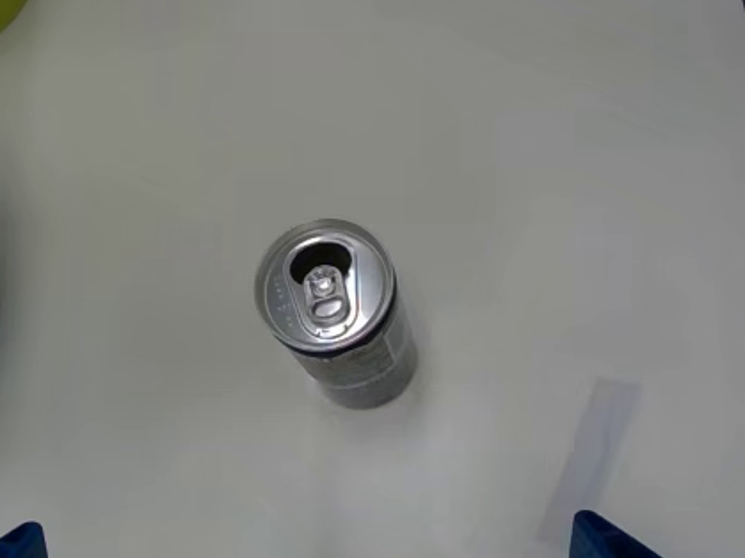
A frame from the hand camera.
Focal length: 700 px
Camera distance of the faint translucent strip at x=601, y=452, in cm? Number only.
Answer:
31.6
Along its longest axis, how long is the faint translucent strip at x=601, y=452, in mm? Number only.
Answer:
81
